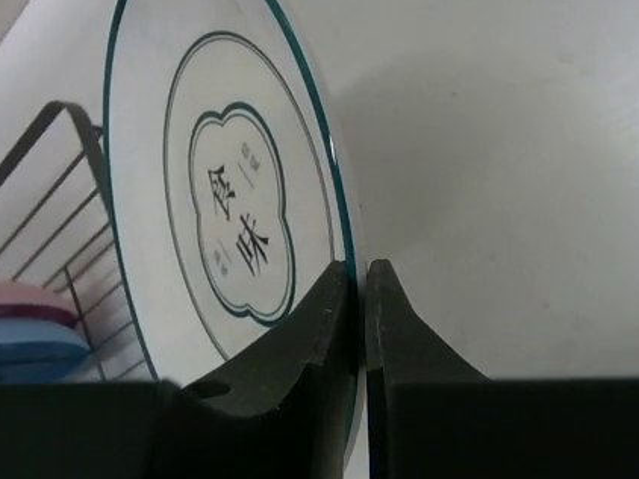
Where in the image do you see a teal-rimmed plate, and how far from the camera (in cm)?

(221, 173), 19cm

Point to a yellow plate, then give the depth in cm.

No yellow plate visible

